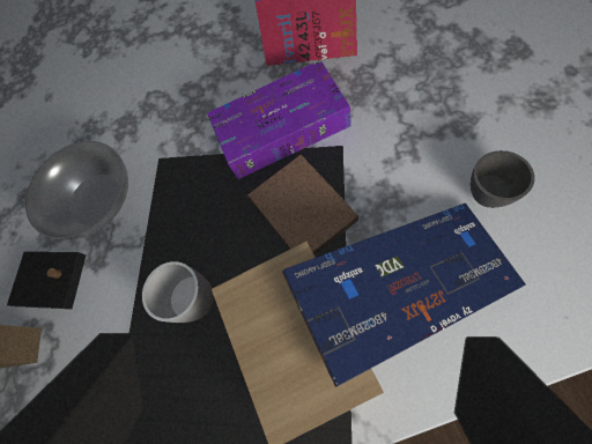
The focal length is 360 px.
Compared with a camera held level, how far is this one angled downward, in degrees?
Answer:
68
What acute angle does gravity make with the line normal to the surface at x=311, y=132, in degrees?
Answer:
89
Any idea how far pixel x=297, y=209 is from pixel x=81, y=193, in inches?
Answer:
10.5
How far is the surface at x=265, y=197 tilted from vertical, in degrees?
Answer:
90
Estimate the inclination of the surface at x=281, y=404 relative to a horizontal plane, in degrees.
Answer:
0
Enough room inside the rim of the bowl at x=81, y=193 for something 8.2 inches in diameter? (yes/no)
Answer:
no
